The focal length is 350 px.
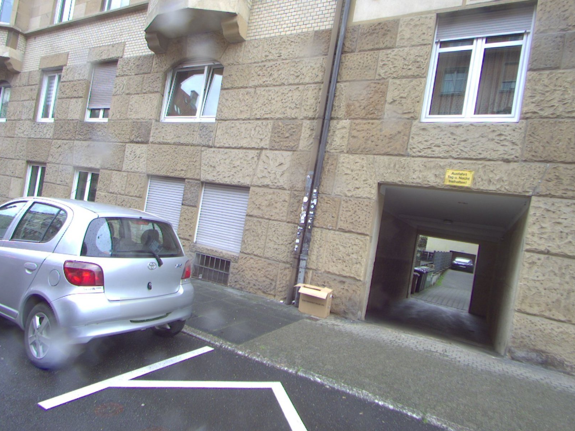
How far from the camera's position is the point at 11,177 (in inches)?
491

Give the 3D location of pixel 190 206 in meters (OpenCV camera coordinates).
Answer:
(-2.30, -0.20, 8.26)

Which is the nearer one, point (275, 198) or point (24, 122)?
point (275, 198)

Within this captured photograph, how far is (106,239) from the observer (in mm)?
3501

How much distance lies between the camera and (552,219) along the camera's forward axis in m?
5.14

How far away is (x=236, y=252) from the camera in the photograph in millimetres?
7622

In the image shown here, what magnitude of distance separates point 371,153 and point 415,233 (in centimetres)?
898

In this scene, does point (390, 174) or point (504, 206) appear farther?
point (504, 206)

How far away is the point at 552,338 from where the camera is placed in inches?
197

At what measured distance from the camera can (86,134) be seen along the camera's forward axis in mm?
10452

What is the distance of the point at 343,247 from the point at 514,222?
4066 mm

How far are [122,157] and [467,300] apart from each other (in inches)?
613

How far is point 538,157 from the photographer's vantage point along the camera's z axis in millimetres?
5280

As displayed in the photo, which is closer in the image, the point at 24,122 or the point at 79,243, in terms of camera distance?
the point at 79,243

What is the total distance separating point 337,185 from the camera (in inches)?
261

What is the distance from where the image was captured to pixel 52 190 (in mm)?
11063

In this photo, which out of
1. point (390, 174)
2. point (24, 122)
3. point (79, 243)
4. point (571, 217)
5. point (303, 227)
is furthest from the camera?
point (24, 122)

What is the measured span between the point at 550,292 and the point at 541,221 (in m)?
0.95

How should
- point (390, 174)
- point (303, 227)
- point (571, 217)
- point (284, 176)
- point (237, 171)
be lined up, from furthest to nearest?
point (237, 171) > point (284, 176) > point (303, 227) > point (390, 174) > point (571, 217)

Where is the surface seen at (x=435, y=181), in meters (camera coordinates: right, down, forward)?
(2.37, -0.52, 5.88)

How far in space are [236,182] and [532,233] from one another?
5.29m

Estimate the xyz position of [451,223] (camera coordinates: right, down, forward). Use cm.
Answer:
(467, 24, 1042)

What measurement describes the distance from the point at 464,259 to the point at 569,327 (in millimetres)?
32841
